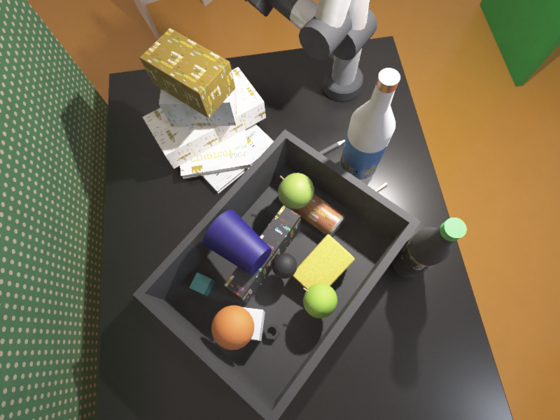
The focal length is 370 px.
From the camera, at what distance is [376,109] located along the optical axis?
564 mm

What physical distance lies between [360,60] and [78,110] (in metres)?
0.69

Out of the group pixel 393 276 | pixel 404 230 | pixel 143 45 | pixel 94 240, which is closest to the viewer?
pixel 404 230

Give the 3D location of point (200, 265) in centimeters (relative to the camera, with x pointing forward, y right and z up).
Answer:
(73.5, -16.0, -11.2)

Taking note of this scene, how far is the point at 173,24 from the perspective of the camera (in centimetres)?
180.1

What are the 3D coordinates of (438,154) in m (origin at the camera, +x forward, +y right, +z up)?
(1.503, 0.651, 0.229)

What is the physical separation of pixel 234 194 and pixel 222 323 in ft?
0.72

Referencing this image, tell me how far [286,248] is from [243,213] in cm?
11.6

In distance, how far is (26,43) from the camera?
0.70 m

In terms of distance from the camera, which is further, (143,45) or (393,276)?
(143,45)

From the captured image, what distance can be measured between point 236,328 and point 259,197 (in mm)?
297

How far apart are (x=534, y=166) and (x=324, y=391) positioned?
1.34m

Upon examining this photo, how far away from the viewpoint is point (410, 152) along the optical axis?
2.653 ft

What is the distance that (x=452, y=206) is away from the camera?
4.668 feet

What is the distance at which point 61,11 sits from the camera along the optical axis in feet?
6.09

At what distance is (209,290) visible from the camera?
27.93 inches

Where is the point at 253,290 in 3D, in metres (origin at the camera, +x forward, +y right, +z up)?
(0.684, -0.049, -0.151)

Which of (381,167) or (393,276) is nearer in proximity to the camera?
(393,276)

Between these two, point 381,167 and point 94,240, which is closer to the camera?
point 381,167

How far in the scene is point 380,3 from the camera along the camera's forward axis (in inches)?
70.74

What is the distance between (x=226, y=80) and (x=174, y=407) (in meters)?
0.58

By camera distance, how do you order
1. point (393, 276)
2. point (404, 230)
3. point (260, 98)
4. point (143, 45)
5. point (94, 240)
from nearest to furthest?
point (404, 230) → point (393, 276) → point (260, 98) → point (94, 240) → point (143, 45)

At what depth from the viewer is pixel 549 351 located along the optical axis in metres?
1.23
